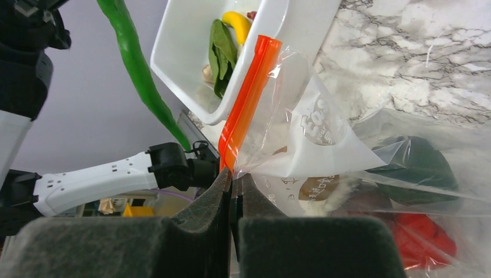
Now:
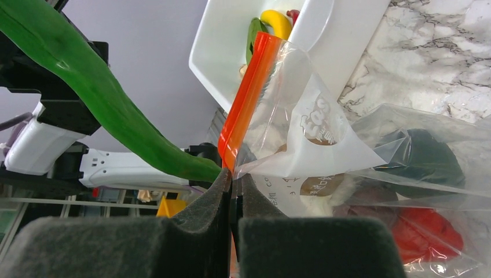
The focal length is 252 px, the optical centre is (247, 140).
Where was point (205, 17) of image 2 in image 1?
[165, 17]
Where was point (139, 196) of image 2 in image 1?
[100, 208]
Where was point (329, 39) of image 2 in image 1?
[286, 36]
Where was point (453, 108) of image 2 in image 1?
[396, 98]
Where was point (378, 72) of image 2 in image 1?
[333, 68]
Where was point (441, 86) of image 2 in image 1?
[385, 79]
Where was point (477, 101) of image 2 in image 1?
[414, 91]
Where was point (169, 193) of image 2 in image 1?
[135, 200]
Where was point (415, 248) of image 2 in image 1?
hidden
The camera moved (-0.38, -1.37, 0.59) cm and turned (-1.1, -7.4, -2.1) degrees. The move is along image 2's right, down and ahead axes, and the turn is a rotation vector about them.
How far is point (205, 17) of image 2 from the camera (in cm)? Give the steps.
Match in image 1: (165, 17)
Lens distortion: small
Without the rotation = (165, 17) rotated by (1.1, 7.4, 2.1) degrees = (204, 13)
Shift in y = 13 − 17 = -4 px, too small to triangulate
Estimated depth ≈ 61.0 cm
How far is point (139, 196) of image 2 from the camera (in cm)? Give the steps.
Match in image 1: (100, 208)
Lens distortion: small
Without the rotation = (100, 208) rotated by (1.1, 7.4, 2.1) degrees = (139, 194)
Shift in y = 194 − 196 = -2 px, too small to triangulate
Estimated depth ≈ 239.4 cm
